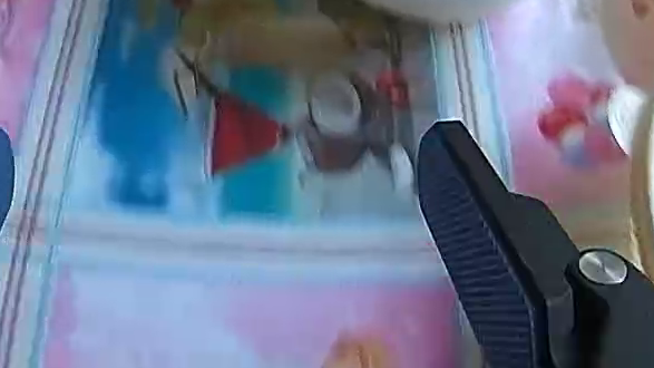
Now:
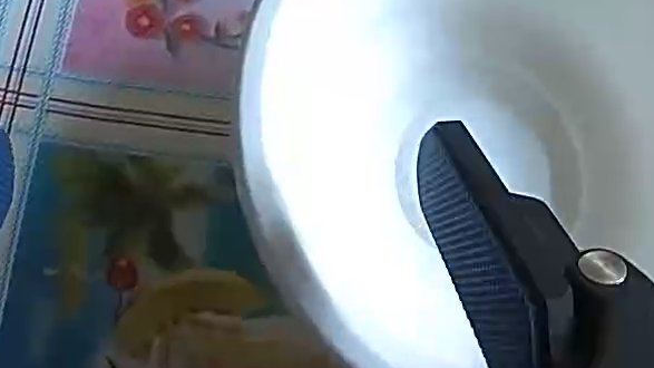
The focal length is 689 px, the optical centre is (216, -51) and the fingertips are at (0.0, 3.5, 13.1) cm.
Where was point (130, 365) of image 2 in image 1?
[191, 51]
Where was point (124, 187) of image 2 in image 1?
out of view
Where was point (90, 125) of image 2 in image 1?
out of view
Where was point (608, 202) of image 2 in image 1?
out of view
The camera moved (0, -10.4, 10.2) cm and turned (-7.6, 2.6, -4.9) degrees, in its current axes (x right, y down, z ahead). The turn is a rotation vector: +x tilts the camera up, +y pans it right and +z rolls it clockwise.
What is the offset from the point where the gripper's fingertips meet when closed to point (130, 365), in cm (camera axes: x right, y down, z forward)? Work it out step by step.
Same point in image 1: (191, 51)
Lens distortion: too large to triangulate
Depth by eye ≈ 15.3 cm
Right of the camera ≈ -2.2 cm
Down from the camera ≈ 10.7 cm
Offset = (right, down, depth) − fingertips = (-2.2, 10.7, 15.3) − (0.0, 3.5, 13.1) = (-2.2, 7.2, 2.2) cm
If I closed now, would that point be between the fingertips? no
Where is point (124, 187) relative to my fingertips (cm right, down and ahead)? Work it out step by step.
Same point in image 1: out of view, so can't triangulate
Depth by eye ≈ 18.0 cm
Right of the camera ≈ -2.5 cm
Down from the camera ≈ 6.5 cm
Offset = (right, down, depth) − fingertips = (-2.5, 6.5, 18.0) − (0.0, 3.5, 13.1) = (-2.5, 3.0, 4.9) cm
If I closed now, would that point be between the fingertips? no
